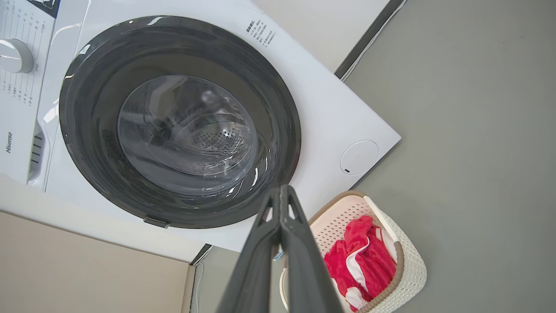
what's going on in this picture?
a gripper is in front of a front-loading washing machine, with a basket of fabric on the floor next to it.
How far away from the viewer does the basket at [412, 265] sit (millimetres)?
about 340 millimeters
Would you say the point at [277, 117] sits under 200 millimeters away from the camera? (Y/N)
N
What's the camera's distance to the point at [348, 278] (millimetres)?
about 471 millimeters
In this picture, how far from the camera is the point at [51, 202] (millimetres)?
about 1009 millimeters
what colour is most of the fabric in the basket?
red, with some white
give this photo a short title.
laundry time for a robot
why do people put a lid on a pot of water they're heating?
it keeps the heat in so the water boils faster.
